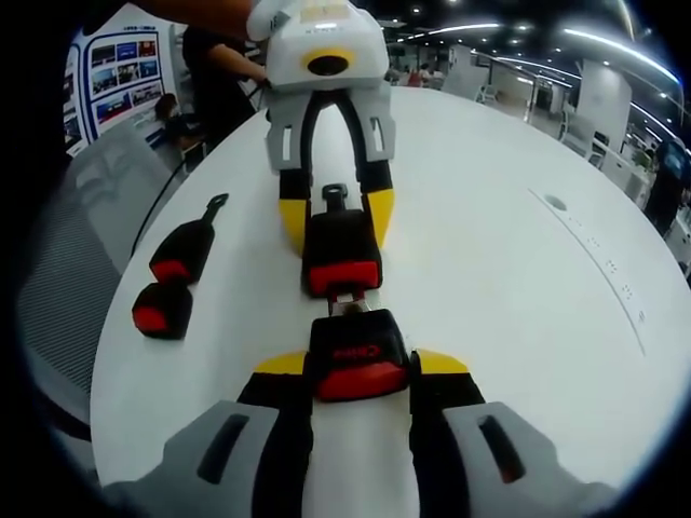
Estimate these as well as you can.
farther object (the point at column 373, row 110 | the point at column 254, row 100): the point at column 254, row 100
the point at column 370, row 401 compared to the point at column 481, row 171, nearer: the point at column 370, row 401
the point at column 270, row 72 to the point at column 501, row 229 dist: 0.240 m
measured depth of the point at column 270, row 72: 0.099 m
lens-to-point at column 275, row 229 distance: 0.216 m
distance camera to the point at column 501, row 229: 0.197 m
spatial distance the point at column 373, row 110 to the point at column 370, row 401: 0.189 m
